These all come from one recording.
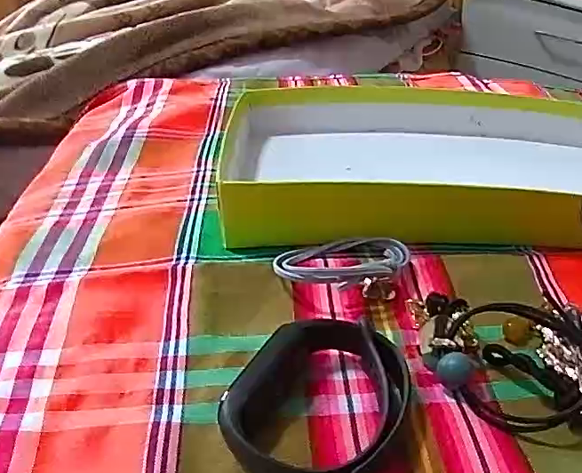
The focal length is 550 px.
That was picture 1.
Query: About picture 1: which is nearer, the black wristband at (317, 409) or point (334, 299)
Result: The black wristband at (317, 409), it seems.
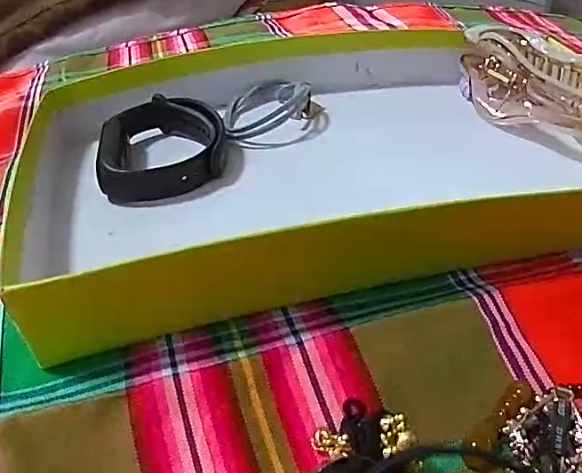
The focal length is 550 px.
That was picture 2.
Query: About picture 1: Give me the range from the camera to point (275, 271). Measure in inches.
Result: The depth is 8.8 inches.
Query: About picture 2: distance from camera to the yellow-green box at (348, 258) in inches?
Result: Looks like 6.3 inches.
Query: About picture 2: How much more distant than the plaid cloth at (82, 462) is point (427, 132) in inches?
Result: Estimated 4.8 inches.
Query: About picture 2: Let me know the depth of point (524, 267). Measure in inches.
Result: The depth is 7.0 inches.
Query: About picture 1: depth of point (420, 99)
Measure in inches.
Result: Maybe 14.4 inches.
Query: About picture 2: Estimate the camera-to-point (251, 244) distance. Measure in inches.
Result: 5.7 inches, roughly.
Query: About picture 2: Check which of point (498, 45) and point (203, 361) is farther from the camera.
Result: Looks like point (498, 45).
